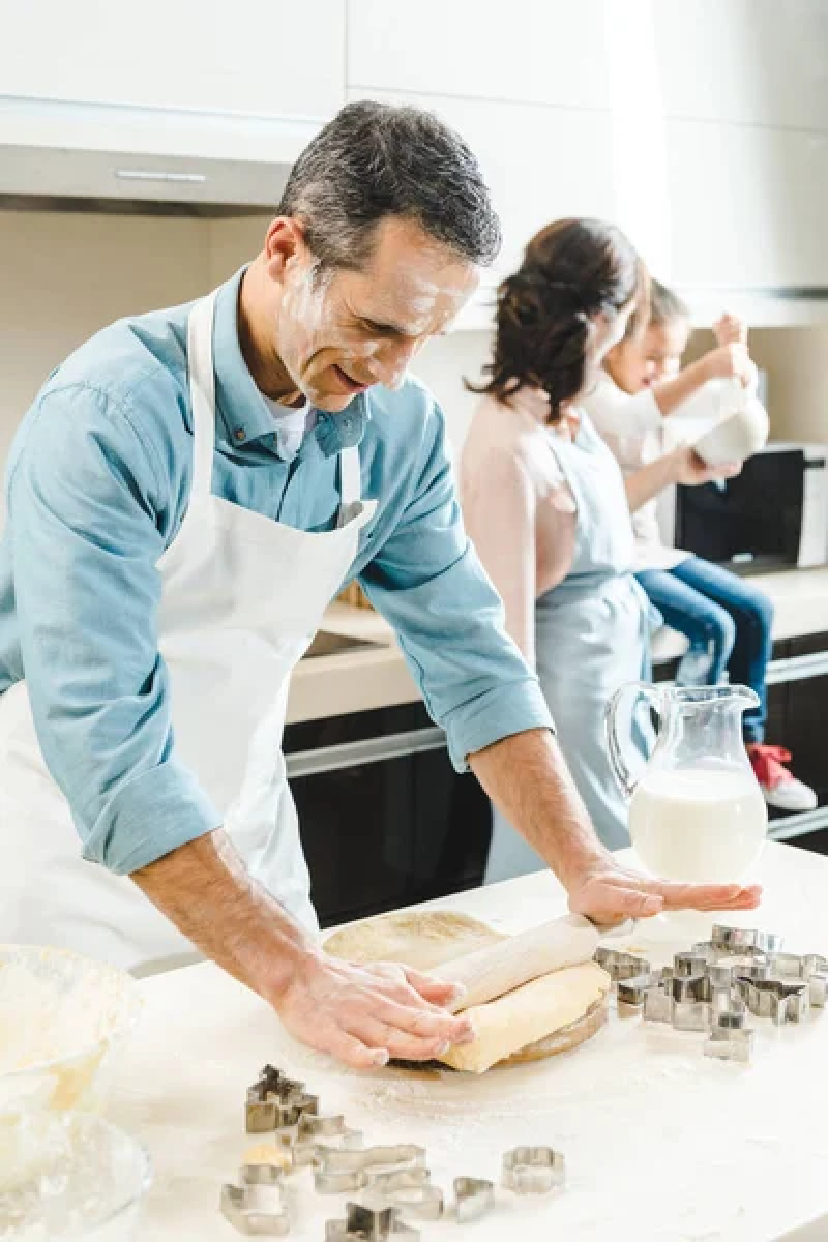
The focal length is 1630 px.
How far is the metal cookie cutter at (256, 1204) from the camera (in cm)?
95.3
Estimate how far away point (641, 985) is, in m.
1.272
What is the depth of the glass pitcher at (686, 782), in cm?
148.9
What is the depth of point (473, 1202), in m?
0.965
